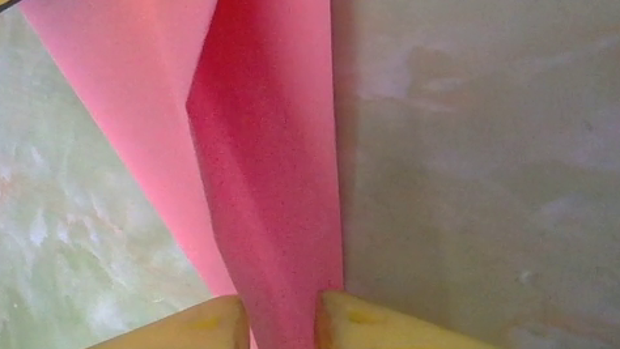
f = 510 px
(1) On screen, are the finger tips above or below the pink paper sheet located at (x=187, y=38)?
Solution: below
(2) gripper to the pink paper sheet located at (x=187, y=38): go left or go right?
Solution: left
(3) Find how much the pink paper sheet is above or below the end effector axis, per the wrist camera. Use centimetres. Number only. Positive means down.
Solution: -4.3
